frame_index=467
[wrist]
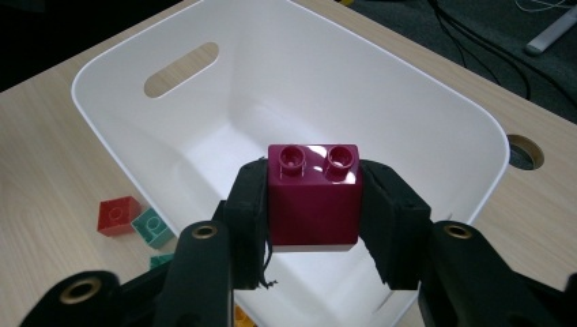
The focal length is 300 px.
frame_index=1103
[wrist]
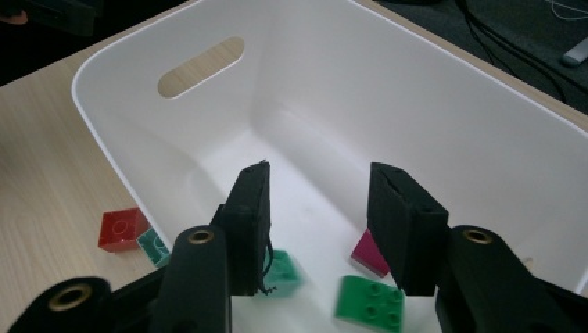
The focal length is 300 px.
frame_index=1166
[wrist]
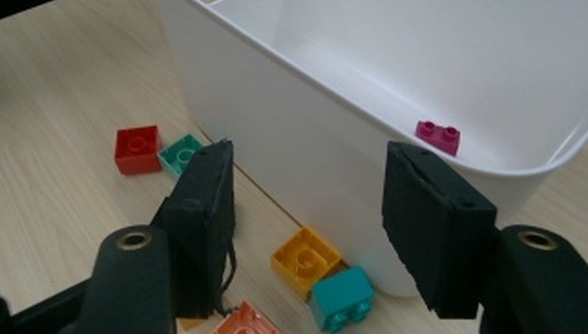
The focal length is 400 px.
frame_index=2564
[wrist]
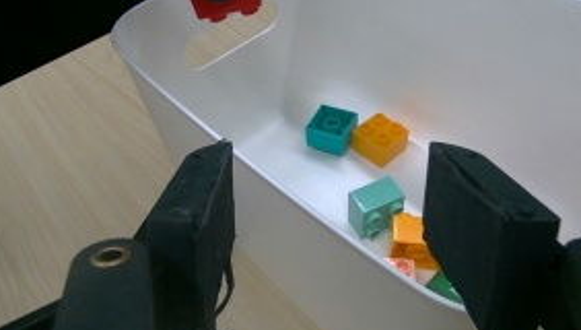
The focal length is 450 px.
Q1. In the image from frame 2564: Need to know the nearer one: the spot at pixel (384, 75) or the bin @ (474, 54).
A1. The bin @ (474, 54), I think.

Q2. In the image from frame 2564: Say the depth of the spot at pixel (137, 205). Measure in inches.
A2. Maybe 13.8 inches.

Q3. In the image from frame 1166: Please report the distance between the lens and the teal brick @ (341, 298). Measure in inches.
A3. Roughly 8.9 inches.

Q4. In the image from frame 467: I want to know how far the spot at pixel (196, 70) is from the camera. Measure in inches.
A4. Roughly 16.6 inches from the viewpoint.

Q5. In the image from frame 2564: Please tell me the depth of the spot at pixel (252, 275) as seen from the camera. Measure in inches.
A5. Depth: 11.9 inches.

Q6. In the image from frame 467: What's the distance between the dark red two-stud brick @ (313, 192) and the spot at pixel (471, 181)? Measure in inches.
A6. Close to 6.0 inches.

